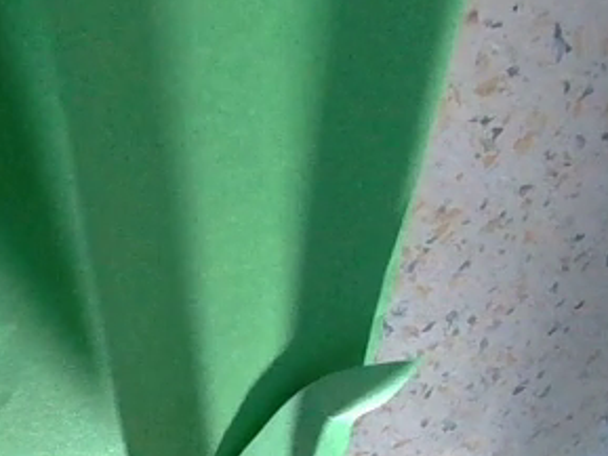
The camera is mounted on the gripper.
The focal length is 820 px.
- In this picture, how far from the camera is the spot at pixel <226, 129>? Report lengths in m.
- Roughly 0.111 metres
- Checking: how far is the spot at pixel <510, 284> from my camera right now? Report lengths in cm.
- Roughly 16.7 centimetres
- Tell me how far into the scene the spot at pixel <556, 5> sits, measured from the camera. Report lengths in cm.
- Roughly 13.4 centimetres
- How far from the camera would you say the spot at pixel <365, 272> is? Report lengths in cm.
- Roughly 14.1 centimetres
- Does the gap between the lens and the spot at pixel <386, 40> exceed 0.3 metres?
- No
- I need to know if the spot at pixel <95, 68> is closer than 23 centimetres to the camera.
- Yes
